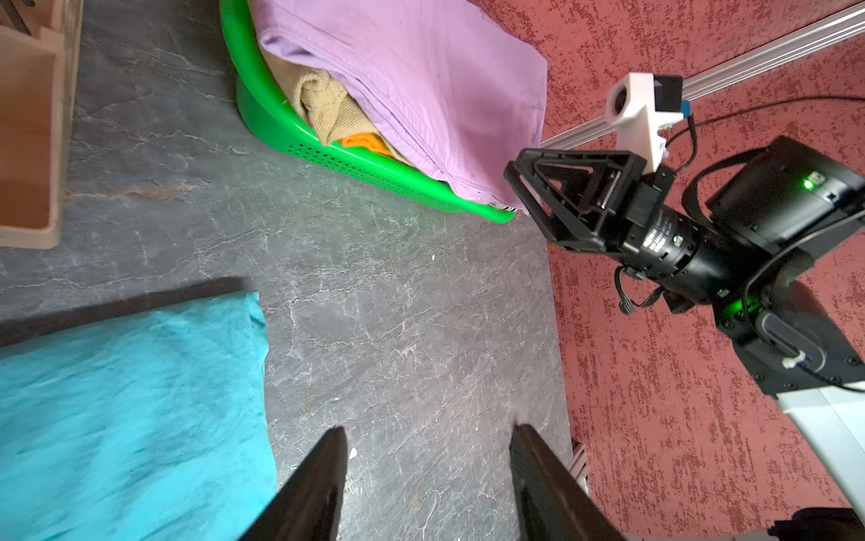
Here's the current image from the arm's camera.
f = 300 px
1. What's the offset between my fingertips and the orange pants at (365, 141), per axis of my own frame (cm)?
Left by 5.3 cm, then up by 6.3 cm, then forward by 20.4 cm.
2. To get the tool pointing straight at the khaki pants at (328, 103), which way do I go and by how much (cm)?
Left by 6.6 cm, then up by 8.8 cm.
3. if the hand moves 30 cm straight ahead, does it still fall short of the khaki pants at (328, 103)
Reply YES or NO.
NO.
